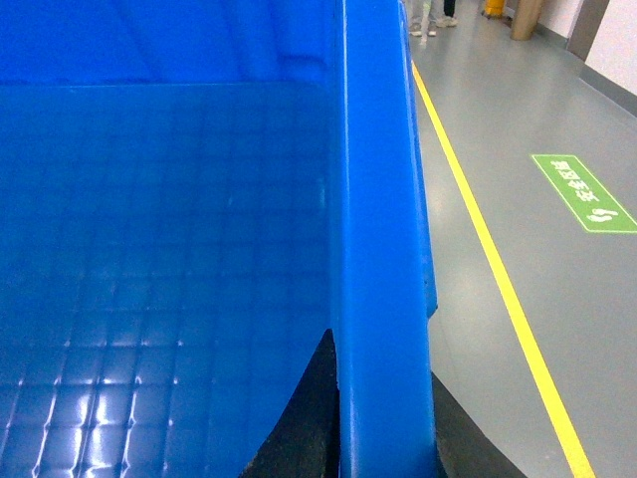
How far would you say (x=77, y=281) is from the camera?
241 mm

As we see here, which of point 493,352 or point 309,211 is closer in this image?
point 309,211

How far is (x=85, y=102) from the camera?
11.10 inches

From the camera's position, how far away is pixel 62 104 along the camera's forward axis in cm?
28.2

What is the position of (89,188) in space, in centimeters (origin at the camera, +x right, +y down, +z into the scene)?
(-15.7, -3.8, 26.1)

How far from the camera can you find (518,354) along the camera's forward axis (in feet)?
4.711

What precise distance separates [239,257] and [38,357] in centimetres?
12.6

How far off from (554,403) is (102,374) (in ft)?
4.603

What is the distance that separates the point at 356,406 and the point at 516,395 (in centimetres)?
147.4

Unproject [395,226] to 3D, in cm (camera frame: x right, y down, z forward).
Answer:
(1.3, -0.4, 7.6)

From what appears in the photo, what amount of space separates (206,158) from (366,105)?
0.204 m

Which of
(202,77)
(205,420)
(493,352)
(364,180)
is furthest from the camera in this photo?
(493,352)

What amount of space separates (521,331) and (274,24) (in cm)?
154.1

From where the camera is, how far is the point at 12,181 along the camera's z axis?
0.865ft

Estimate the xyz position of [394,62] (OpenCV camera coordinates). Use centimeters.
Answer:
(1.5, -4.2, 9.1)

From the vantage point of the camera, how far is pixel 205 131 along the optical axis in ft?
0.898

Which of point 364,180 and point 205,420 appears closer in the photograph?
point 364,180

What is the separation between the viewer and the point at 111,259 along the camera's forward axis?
0.804 feet

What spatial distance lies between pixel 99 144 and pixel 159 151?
0.043 m

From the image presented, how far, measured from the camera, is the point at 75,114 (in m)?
0.279

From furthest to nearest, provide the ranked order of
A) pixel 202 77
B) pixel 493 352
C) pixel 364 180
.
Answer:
pixel 493 352 → pixel 202 77 → pixel 364 180

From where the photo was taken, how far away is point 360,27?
95 millimetres
